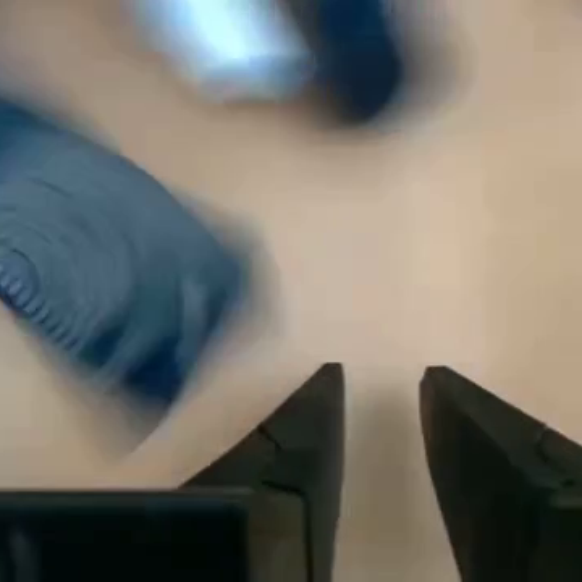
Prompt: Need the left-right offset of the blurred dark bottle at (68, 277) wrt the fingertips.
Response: 6.9 cm left.

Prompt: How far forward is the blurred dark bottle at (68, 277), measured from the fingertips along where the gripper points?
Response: 1.6 cm.

